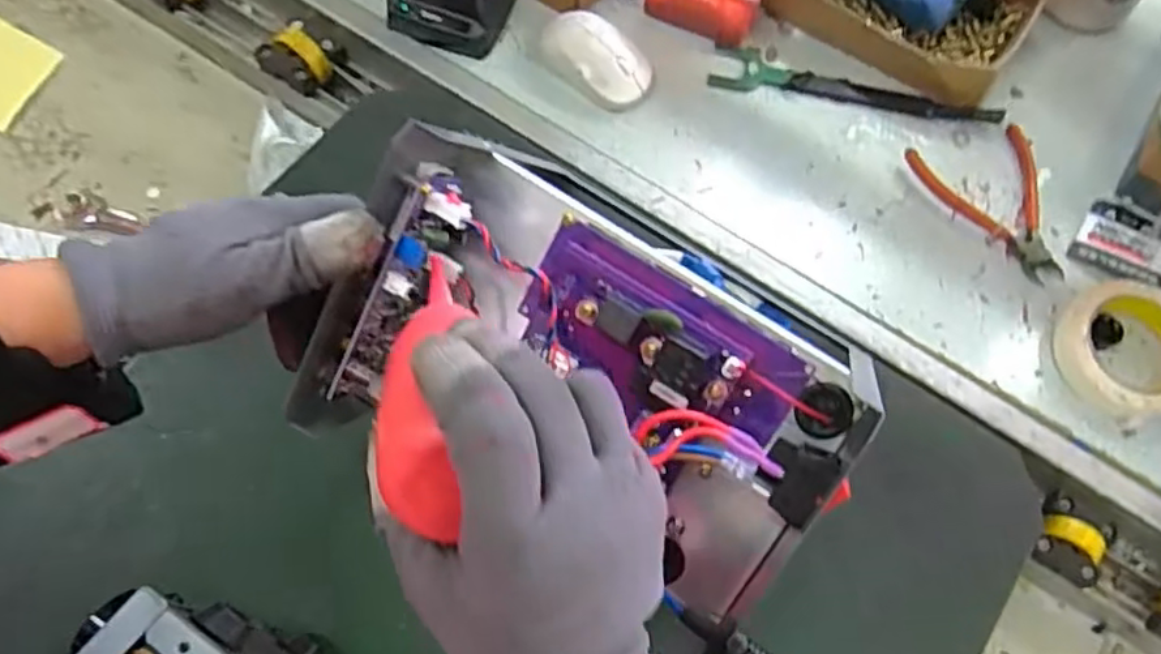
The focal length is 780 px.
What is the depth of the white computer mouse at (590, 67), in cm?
63.1
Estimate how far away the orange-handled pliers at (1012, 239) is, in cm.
63.2
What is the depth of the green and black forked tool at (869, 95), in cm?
65.7
